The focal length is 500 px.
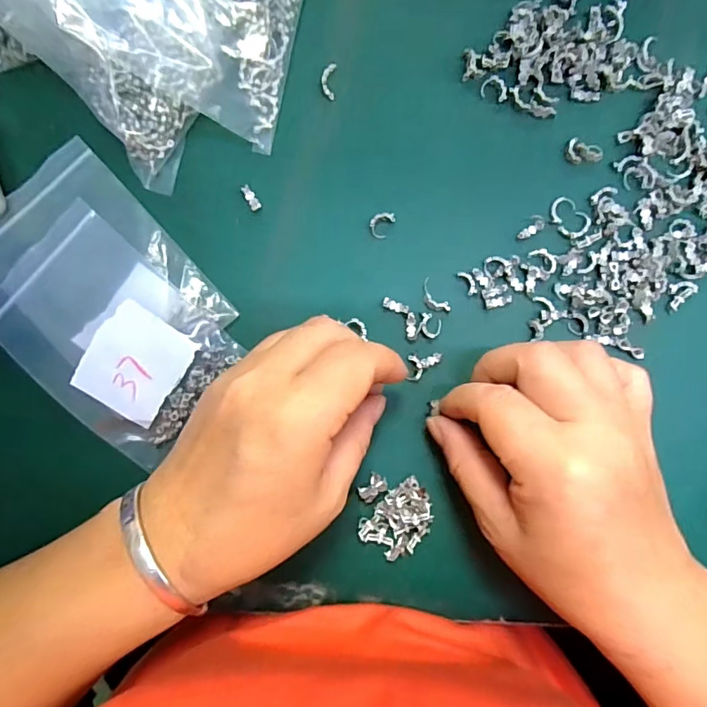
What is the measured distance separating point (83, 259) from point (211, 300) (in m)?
0.066

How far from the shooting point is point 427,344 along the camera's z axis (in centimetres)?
25.4

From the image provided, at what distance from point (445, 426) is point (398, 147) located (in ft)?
0.470

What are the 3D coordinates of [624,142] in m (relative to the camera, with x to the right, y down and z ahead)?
(0.138, -0.108, 0.255)

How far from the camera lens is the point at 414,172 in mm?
256

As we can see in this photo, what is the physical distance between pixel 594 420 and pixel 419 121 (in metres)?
0.169

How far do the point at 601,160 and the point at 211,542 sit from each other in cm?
25.6

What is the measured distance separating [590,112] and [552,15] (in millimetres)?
51

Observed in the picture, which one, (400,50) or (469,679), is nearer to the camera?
(469,679)

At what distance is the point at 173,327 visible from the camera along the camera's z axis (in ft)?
0.807

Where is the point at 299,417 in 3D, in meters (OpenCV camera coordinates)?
(-0.019, 0.022, 0.173)

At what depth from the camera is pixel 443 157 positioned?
25.6cm

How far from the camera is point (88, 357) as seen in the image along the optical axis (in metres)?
0.244

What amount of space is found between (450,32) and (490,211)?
0.094 meters

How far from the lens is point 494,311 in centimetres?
25.5

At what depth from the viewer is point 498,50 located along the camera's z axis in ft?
0.832

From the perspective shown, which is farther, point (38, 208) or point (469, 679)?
point (38, 208)

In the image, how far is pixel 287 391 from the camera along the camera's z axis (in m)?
0.177

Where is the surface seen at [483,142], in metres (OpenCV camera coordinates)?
(0.067, -0.109, 0.257)

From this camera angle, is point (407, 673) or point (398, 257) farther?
point (398, 257)

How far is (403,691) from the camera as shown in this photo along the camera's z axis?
0.186 metres
